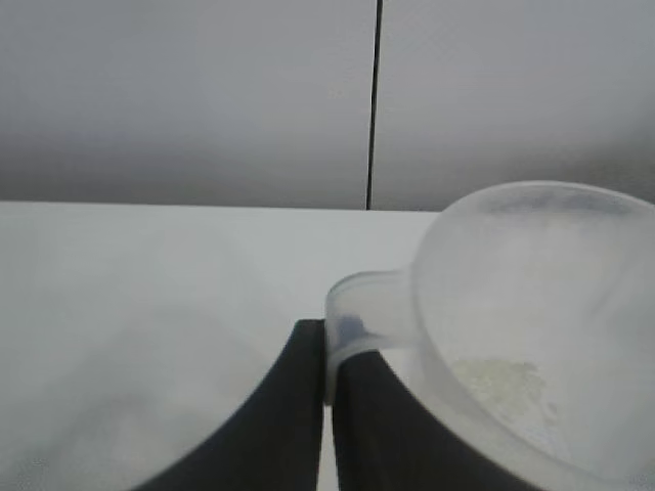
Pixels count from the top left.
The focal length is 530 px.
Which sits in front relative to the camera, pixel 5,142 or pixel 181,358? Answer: Pixel 181,358 is nearer the lens.
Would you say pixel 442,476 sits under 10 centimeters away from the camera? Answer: yes
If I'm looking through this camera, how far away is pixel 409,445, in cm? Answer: Estimated at 7.1 centimeters.
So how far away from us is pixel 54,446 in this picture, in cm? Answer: I'd estimate 29.9 centimeters.
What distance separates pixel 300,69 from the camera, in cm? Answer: Roughly 41.6 centimeters.
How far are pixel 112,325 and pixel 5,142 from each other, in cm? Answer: My estimate is 24.3 centimeters.
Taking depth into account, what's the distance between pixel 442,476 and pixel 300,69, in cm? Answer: Close to 38.8 centimeters.
